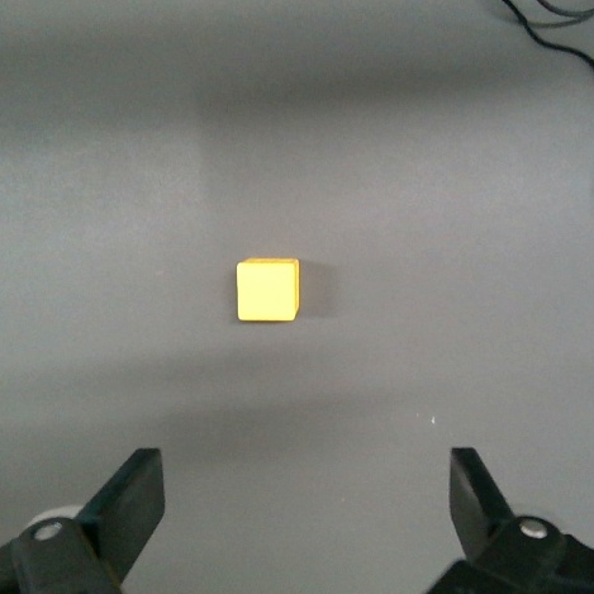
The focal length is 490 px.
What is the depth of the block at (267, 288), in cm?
42.7
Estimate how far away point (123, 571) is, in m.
0.12
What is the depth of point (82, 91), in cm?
45.5
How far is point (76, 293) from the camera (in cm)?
48.3
